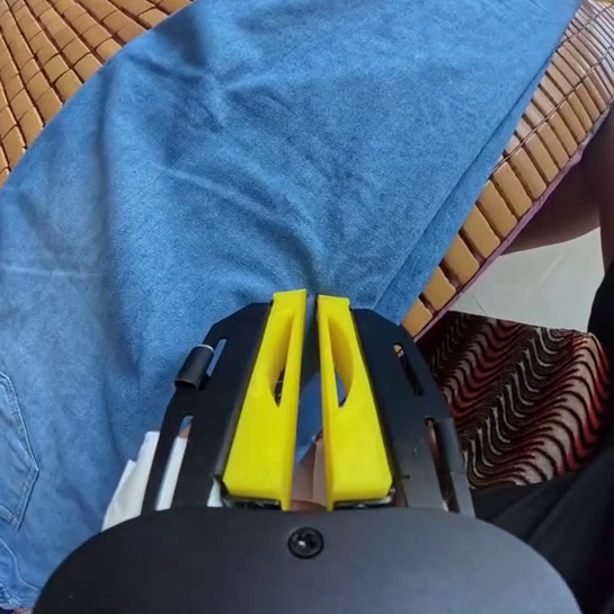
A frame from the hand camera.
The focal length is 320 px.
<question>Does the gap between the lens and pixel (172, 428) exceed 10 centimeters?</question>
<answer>no</answer>
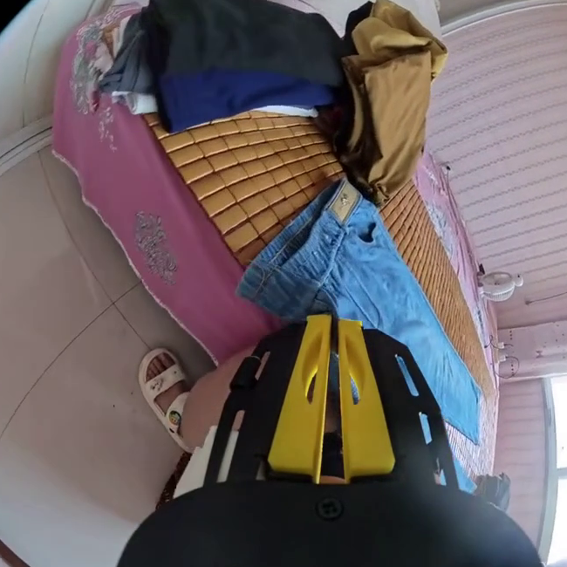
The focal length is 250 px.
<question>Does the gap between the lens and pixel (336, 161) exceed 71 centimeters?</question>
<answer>no</answer>
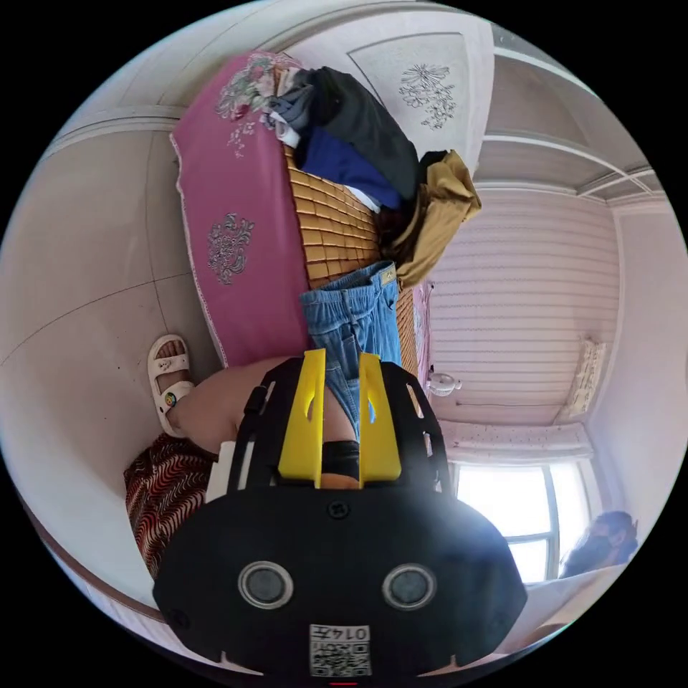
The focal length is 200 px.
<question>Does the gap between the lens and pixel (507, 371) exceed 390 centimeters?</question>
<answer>no</answer>
